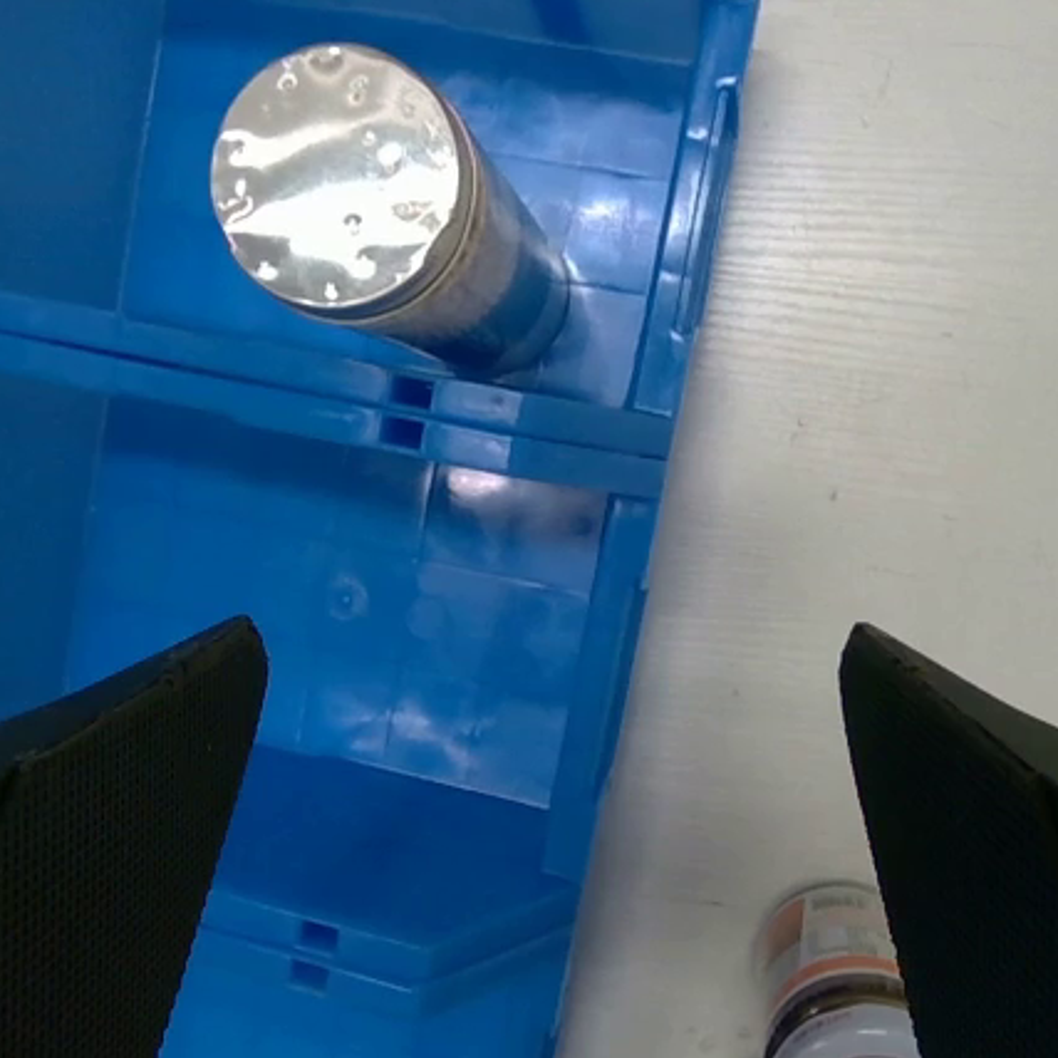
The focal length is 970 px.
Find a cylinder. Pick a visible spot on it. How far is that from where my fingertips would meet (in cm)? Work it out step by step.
Where the fingertips would meet: pixel (549, 646), depth ≈ 14.9 cm
Cylinder: pixel (367, 211), depth ≈ 20.7 cm
Forward = object depth - fingertip depth = 20.7 - 14.9 = 5.8 cm
Right of the fingertips ≈ -4.1 cm
Down from the fingertips ≈ -8.6 cm
Straight-line distance = sqrt(forward^2 + right^2 + down^2) = sqrt(5.8^2 + (-4.1)^2 + (-8.6)^2) = 11.2 cm
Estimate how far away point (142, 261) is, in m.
0.374
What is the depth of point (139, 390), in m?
0.264
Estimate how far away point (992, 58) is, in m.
0.330
